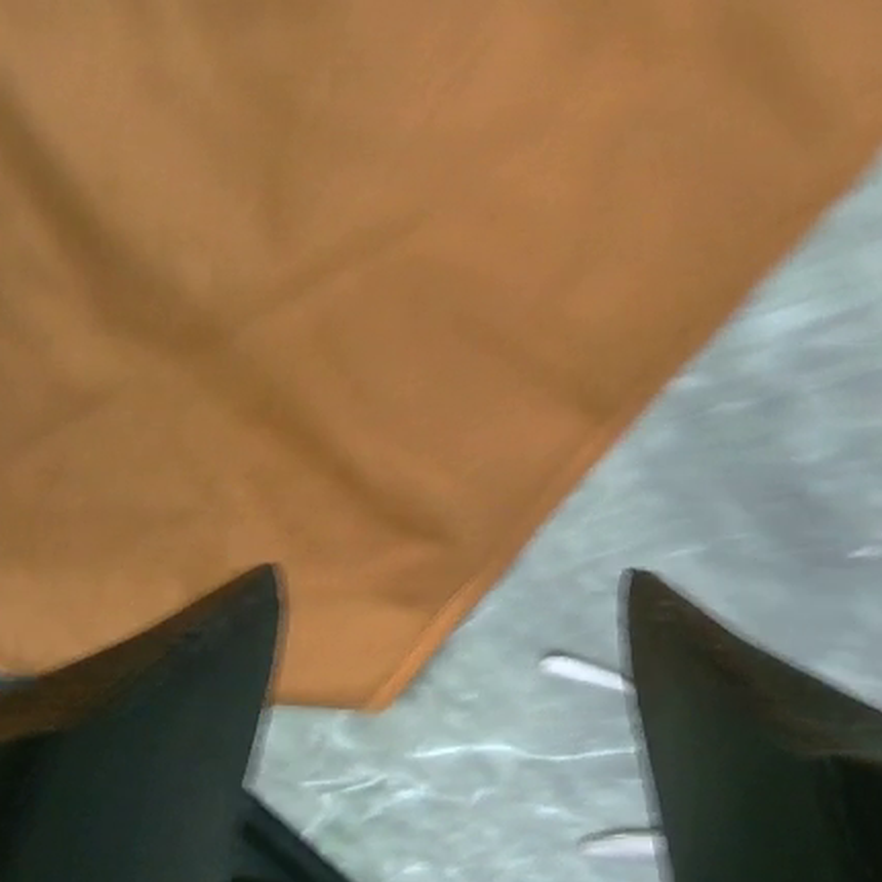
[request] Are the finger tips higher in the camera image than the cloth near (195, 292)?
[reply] no
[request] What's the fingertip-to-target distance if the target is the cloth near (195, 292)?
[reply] roughly 6.7 inches
